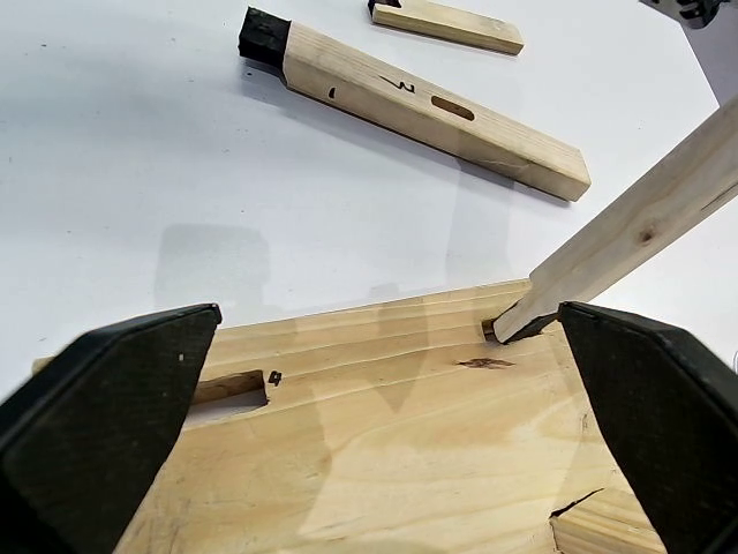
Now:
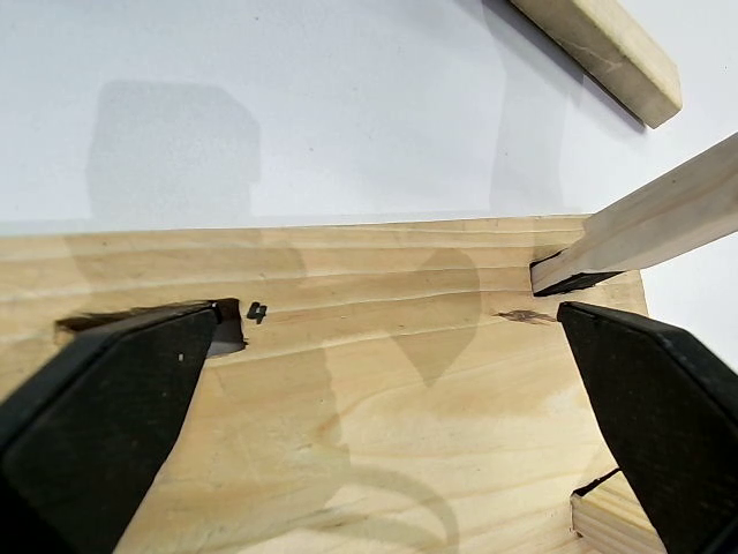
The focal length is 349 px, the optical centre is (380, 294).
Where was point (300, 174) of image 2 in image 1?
[292, 308]
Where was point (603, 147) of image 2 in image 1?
[533, 227]
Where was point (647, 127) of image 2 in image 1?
[570, 202]
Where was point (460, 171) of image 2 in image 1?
[414, 275]
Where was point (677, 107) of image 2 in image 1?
[586, 183]
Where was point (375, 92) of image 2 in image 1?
[339, 237]
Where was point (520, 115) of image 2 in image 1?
[455, 222]
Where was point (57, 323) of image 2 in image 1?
hidden
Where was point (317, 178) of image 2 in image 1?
[305, 307]
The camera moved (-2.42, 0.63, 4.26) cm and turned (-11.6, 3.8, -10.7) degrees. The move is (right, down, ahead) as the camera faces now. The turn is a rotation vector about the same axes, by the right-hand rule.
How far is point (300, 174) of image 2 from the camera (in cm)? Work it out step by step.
In image 1: (292, 308)
Lens distortion: small
Without the rotation = (292, 308) rotated by (11.6, -3.8, 10.7) degrees = (271, 217)
Parallax in y = 217 - 174 = 43 px
Pixels from centre = 217 - 294 = -77 px
Depth = (focal length · move down - pixels from centre · move ahead) / parallax = (349 · 0.63 - (-77) · 4.26) / 43 = (219.87 - (-328.02)) / 43 = 547.89 / 43 = 12.7 cm
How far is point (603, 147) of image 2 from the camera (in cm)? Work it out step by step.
In image 1: (533, 227)
Lens distortion: small
Without the rotation = (533, 227) rotated by (11.6, -3.8, 10.7) degrees = (530, 182)
Parallax in x = 530 - 603 = -73 px
Pixels from centre = 530 - 380 = 150 px
Depth = (focal length · move right - pixels from centre · move ahead) / parallax = (349 · (-2.42) - 150 · 4.26) / (-73) = (-844.58 - 639) / (-73) = -1483.58 / (-73) = 20.3 cm
